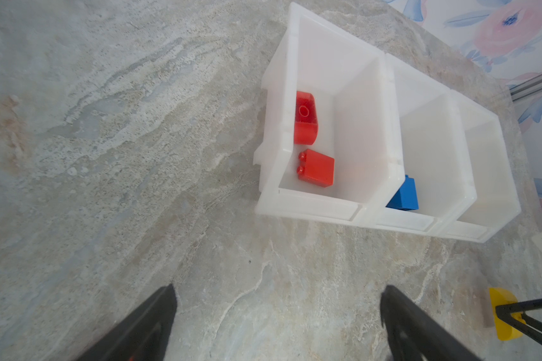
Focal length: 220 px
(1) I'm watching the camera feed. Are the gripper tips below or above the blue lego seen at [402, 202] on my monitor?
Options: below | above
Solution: below
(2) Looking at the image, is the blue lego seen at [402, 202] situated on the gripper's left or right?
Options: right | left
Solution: right
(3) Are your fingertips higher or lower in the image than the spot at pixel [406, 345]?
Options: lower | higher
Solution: higher
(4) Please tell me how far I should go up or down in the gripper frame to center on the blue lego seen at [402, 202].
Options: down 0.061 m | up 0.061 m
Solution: down 0.061 m
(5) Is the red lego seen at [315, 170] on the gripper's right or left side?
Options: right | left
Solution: right
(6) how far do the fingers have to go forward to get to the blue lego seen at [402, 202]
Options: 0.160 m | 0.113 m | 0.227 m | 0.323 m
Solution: 0.160 m
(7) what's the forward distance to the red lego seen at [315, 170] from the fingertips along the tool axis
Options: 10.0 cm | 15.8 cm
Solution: 15.8 cm
